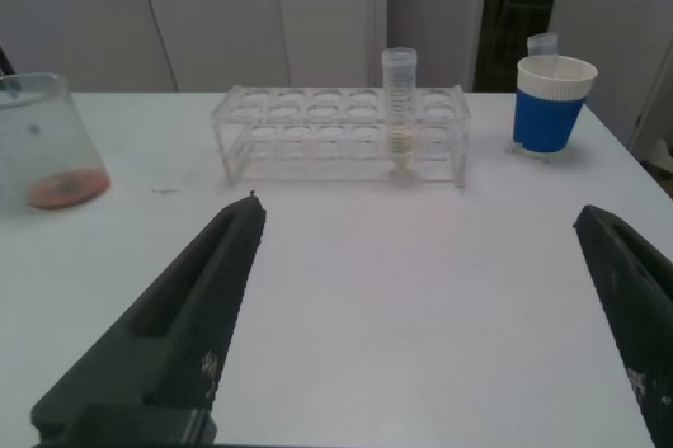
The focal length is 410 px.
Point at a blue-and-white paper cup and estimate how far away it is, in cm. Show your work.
Position in the image: (554, 109)
Endpoints: (551, 152), (558, 56)
Size in pixels = sqrt((558 - 551)^2 + (152 - 56)^2) = 96 px
Real size ≈ 10.2 cm
Depth = focal length * real size / size in pixels = 410 * 10.2 / 96 = 43.6 cm
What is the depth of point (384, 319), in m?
0.288
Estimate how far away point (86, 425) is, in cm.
6.0
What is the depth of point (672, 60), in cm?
136.7
